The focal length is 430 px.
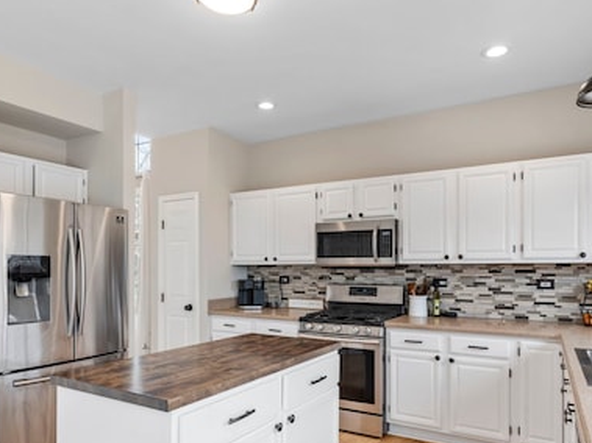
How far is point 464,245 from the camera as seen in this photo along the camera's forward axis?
11.3 ft

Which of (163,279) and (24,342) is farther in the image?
(163,279)

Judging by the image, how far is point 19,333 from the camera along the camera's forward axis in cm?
271

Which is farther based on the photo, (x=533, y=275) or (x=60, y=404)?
(x=533, y=275)

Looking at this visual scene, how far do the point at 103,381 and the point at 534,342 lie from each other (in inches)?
104

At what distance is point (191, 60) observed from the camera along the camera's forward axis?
3135mm

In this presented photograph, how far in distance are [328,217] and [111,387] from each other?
288cm

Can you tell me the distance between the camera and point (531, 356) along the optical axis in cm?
282

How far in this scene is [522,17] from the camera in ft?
8.37

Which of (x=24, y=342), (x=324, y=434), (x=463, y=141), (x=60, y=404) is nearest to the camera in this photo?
(x=60, y=404)

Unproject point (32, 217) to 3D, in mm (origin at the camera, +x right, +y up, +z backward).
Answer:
(-1697, 13, -2839)

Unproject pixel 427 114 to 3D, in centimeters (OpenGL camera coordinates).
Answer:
(121, 96, -407)

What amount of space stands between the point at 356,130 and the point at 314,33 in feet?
5.83

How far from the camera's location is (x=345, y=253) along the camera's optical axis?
396cm

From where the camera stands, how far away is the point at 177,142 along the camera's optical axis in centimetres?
479

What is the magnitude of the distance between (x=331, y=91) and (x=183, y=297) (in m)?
2.51

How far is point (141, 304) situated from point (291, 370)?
142 inches

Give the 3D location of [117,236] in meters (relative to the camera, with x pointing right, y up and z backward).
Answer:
(-1.36, -0.13, -3.34)

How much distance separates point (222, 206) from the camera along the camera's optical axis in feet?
15.3

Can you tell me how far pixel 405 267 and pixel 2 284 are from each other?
10.2 feet

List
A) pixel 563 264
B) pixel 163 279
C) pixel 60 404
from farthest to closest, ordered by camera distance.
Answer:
pixel 163 279, pixel 563 264, pixel 60 404

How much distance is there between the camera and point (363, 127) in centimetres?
442
